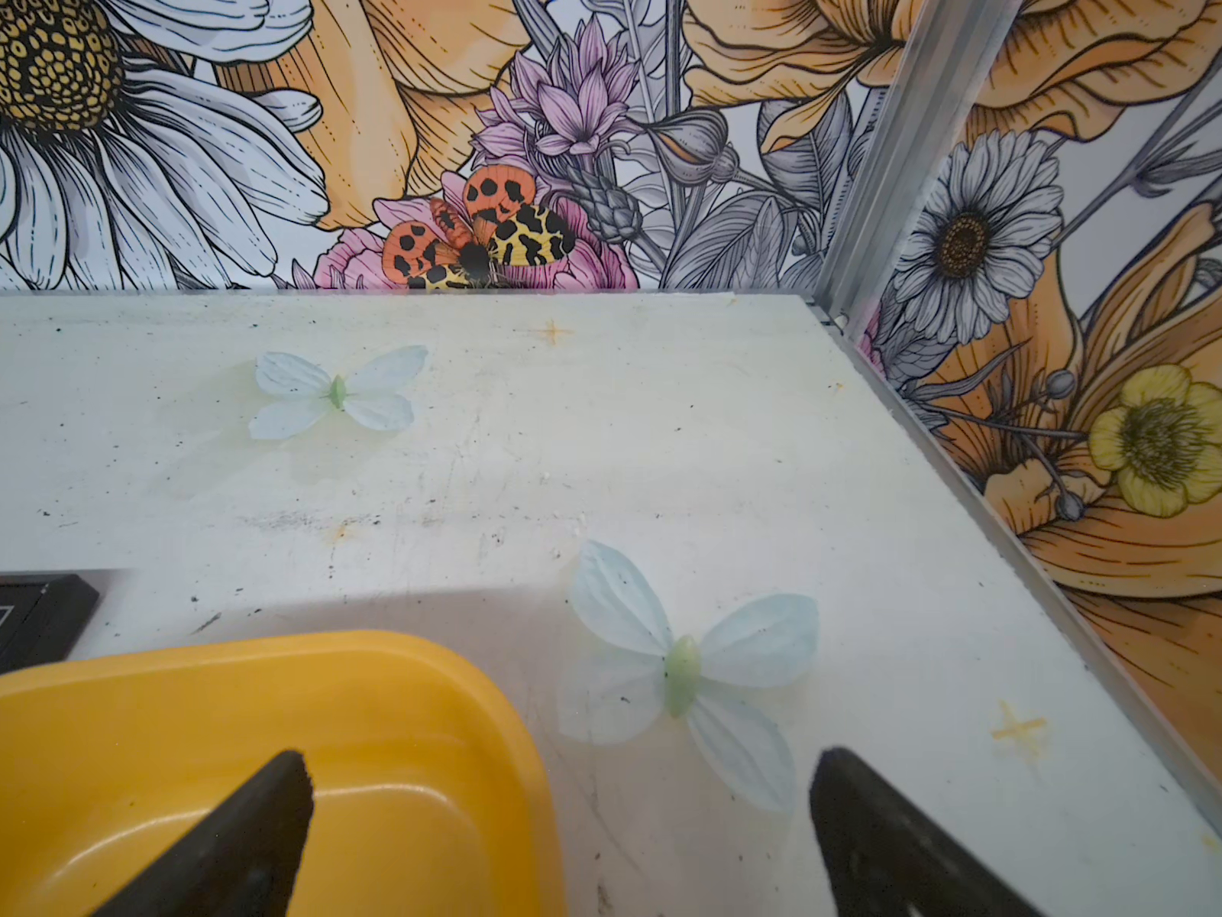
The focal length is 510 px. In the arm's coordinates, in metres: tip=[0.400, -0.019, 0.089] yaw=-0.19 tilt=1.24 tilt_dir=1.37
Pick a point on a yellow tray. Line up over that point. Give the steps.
Yellow tray: at (24, 791)
Where the gripper would land: (555, 810)
Gap right in the image ≈ -0.138 m
Gap up in the image ≈ 0.012 m
Image right, in the arm's axes = (cos(yaw), sin(yaw)) = (cos(-0.19), sin(-0.19)) = (0.982, -0.189)
Image up, in the arm's axes = (-sin(yaw), cos(yaw)) = (0.189, 0.982)
Move = gap right × image right + gap up × image up = -0.138 × (0.982, -0.189) + 0.012 × (0.189, 0.982) = (-0.133, 0.038) m
Goal = tip + move = (0.400, -0.019) + (-0.133, 0.038) = (0.267, 0.019) m
Distance to move = √((-0.133)² + 0.038²) = 0.138 m
Already lined up (within 0.02 m)? 0.138 ≥ 0.02, so no
